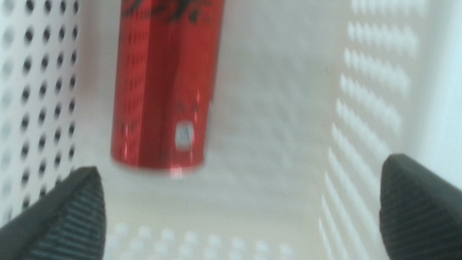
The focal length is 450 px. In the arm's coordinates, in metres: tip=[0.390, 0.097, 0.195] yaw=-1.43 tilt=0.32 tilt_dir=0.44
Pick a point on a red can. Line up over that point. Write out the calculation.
Red can: at (164, 40)
Spot straight below the gripper: (266, 109)
Gap right in the picture ≈ -0.045 m
Gap up in the picture ≈ 0.042 m
Picture right, in the arm's axes = (cos(yaw), sin(yaw)) = (cos(-1.43), sin(-1.43)) = (0.140, -0.990)
Picture up, in the arm's axes = (-sin(yaw), cos(yaw)) = (0.990, 0.140)
Move = gap right × picture right + gap up × picture up = -0.045 × (0.140, -0.990) + 0.042 × (0.990, 0.140) = (0.035, 0.050) m
Goal = tip + move = (0.390, 0.097) + (0.035, 0.050) = (0.425, 0.147) m
Distance to move = √(0.035² + 0.050²) = 0.061 m
Already lined up (within 0.02 m)? 0.061 ≥ 0.02, so no
